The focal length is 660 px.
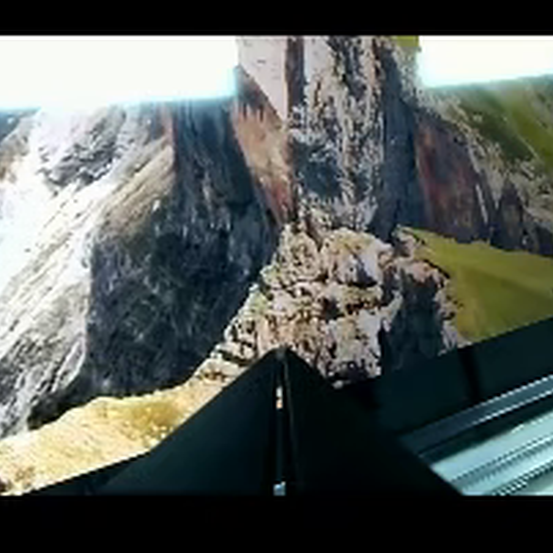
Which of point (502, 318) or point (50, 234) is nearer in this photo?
point (50, 234)

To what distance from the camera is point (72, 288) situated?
33.7 centimetres

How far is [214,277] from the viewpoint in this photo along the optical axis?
0.374m

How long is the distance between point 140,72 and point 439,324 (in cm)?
25.0

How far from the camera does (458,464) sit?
1.464 feet

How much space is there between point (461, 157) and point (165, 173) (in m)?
0.221

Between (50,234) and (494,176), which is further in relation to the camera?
(494,176)

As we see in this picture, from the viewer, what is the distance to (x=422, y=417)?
434 millimetres

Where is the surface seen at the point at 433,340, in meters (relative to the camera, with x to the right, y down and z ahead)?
(0.105, 0.043, 0.443)

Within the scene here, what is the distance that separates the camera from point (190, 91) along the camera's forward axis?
37.9 cm

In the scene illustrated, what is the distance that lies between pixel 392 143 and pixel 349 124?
36 millimetres

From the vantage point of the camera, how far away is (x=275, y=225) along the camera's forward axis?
395 millimetres

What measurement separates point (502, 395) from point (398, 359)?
96mm

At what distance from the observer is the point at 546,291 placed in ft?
1.633

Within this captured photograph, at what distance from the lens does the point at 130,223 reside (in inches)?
13.95

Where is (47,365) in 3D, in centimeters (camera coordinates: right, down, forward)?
(-11.5, 4.5, 32.8)

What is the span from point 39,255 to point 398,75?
268 mm

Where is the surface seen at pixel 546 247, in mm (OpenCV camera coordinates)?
(204, -22, 502)

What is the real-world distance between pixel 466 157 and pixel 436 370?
154 mm

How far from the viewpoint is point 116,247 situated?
13.76 inches
